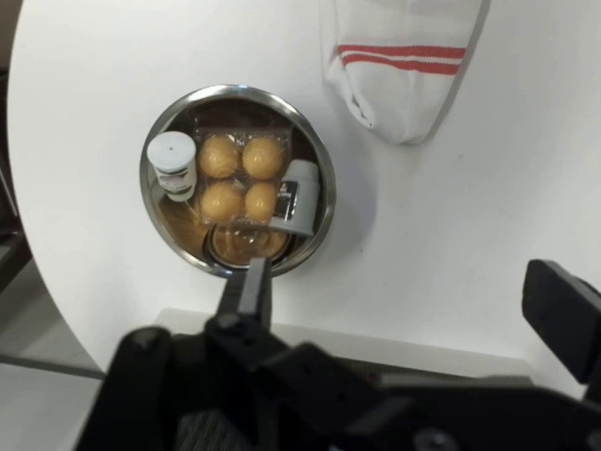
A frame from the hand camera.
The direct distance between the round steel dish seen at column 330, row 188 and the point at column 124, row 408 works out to 39.0 cm.
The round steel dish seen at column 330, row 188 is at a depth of 46.6 cm.
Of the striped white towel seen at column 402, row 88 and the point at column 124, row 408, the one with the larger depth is the striped white towel seen at column 402, row 88.
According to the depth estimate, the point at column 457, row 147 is 47.1 cm from the camera.
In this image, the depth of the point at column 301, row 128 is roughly 43.9 cm.
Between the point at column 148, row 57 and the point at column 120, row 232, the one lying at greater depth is the point at column 120, row 232.
